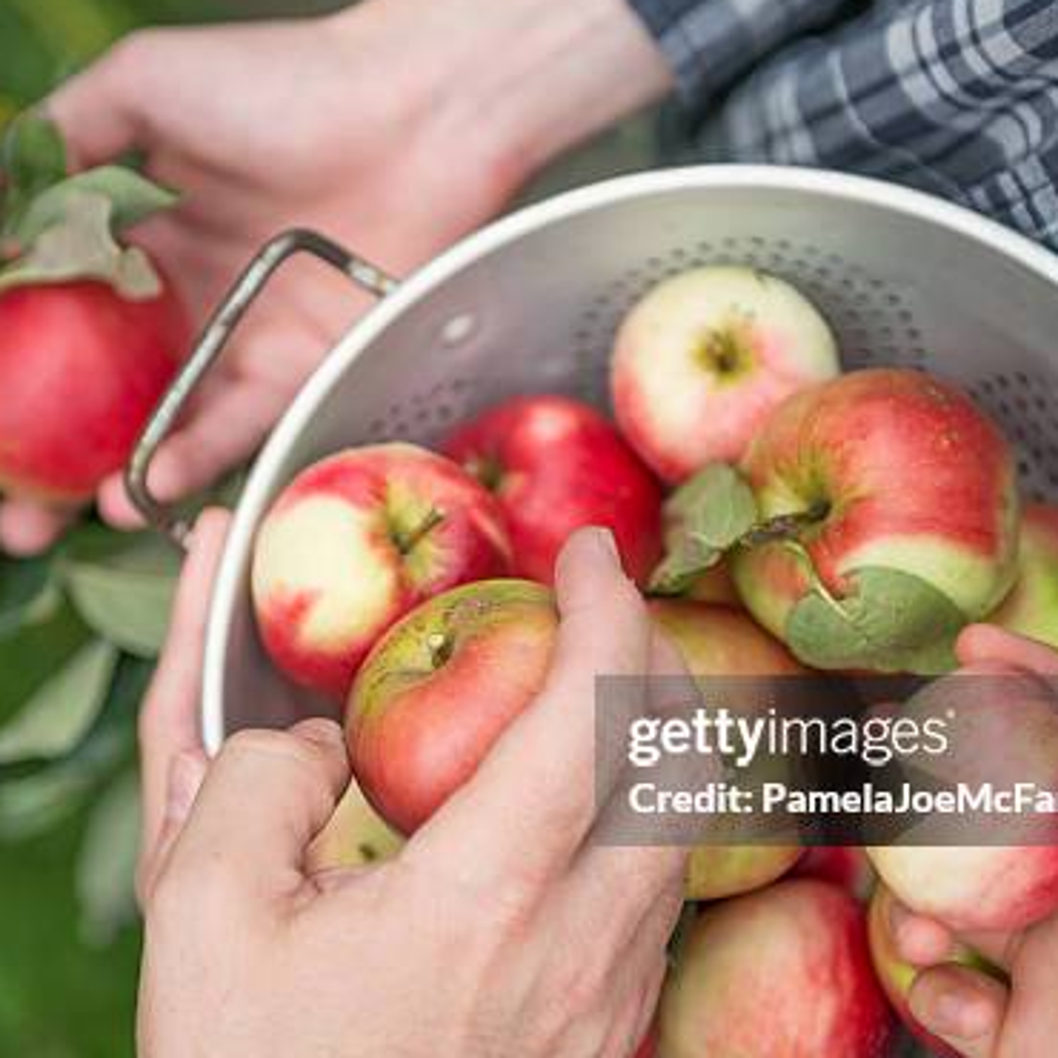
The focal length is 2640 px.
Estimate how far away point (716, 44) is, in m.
0.798
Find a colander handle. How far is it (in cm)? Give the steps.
Pixel: (218, 344)
Edge pixels: (127, 487), (324, 235)
Size in pixels = √((324 - 127)² + (487 - 235)²) = 320 px
Real size ≈ 8.6 cm
Distance = focal length × real size / size in pixels = 2640 × 8.6 / 320 = 71.0 cm
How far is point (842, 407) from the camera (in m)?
0.695
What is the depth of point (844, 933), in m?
0.711
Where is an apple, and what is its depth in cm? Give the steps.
Pixel: (879, 521)
Edge pixels: (842, 667), (916, 373)
Size in pixels = √((916 - 842)² + (667 - 373)²) = 303 px
Real size ≈ 7.9 cm
Distance = focal length × real size / size in pixels = 2640 × 7.9 / 303 = 68.8 cm
